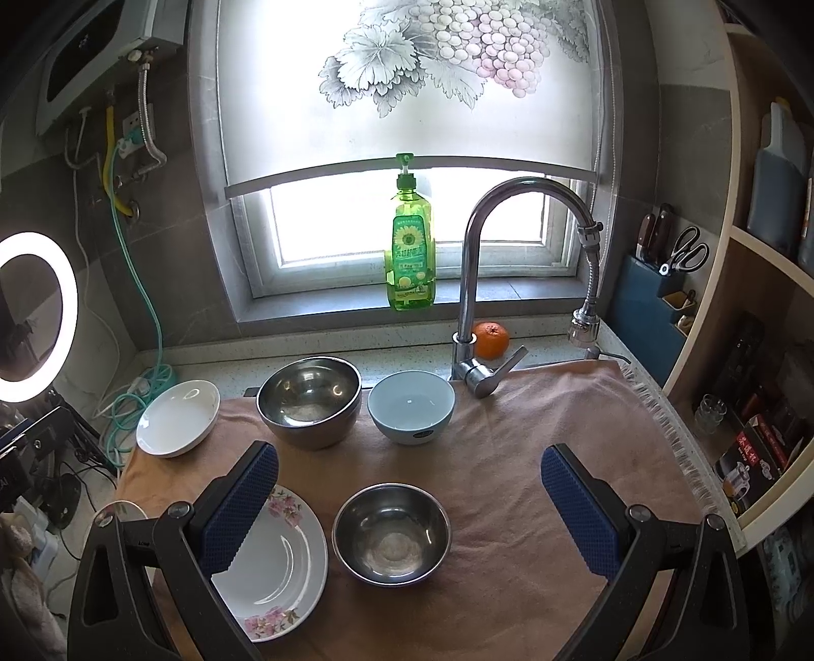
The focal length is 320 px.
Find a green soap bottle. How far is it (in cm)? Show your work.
Pixel: (411, 256)
Edge pixels: (391, 231), (432, 231)
Span in the image = 432 - 391 = 41 px
Physical span: about 6.7 cm
Depth = focal length * physical span / span in the image = 320 * 6.7 / 41 = 52.3 cm
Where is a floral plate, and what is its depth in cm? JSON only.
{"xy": [272, 583], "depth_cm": 24.3}
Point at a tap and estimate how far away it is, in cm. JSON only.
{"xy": [583, 331], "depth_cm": 41.7}
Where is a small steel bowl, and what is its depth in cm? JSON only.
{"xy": [391, 535], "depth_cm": 29.3}
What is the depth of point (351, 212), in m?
0.618
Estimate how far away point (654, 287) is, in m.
0.458
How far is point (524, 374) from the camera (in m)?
0.493
